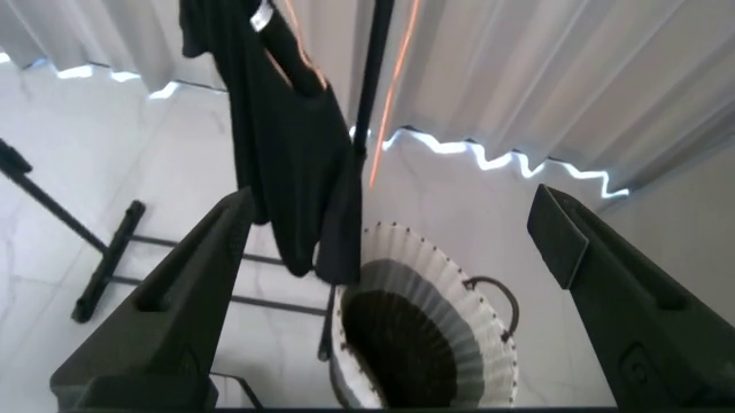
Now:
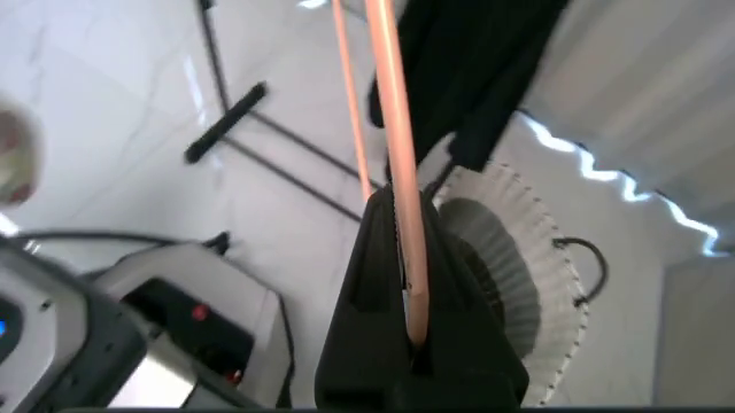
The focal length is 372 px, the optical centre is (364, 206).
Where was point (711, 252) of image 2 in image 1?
[609, 194]
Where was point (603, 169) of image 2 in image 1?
[496, 156]
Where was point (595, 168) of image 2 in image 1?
[489, 158]
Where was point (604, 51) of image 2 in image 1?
[452, 60]
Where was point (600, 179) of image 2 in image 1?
[497, 167]
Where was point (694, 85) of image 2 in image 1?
[537, 68]
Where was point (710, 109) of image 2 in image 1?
[558, 83]
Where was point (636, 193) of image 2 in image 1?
[532, 167]
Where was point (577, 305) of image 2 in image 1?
[504, 341]
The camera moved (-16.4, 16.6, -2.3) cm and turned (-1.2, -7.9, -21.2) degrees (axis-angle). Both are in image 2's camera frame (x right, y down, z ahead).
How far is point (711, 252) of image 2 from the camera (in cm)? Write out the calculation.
Same point in image 1: (609, 194)
Lens distortion: too large to triangulate
Depth ≈ 142.9 cm
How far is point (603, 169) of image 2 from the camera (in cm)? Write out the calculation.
Same point in image 1: (496, 156)
Lens distortion: small
Without the rotation = (496, 156) rotated by (1.2, 7.9, 21.2) degrees = (568, 209)
Parallax in y = 209 − 169 = 40 px
Pixels from centre = 209 − 206 = 3 px
Depth = (focal length × move down − pixels from centre × move ahead) ÷ parallax = (372 × 16.6 − 3 × (-2.3)) ÷ 40 = (6175.2 − (-6.9)) ÷ 40 = 6182.1 ÷ 40 = 154.6 cm
